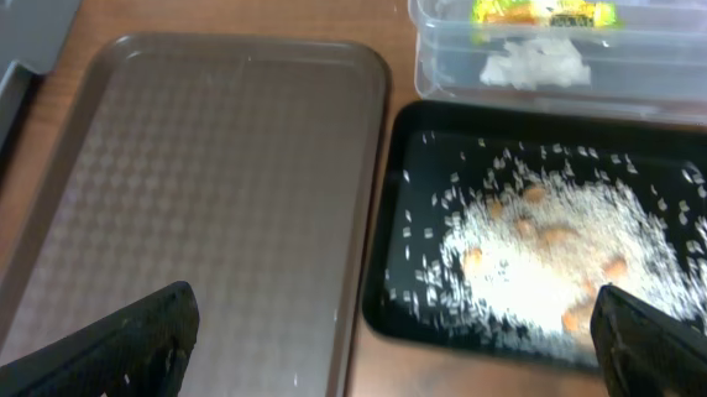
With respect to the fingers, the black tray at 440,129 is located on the right.
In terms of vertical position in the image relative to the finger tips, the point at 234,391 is further down.
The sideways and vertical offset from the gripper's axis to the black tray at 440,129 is 43 mm right and 40 mm down.
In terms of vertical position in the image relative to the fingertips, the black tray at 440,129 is further up.
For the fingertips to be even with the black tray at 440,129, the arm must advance 264 mm.
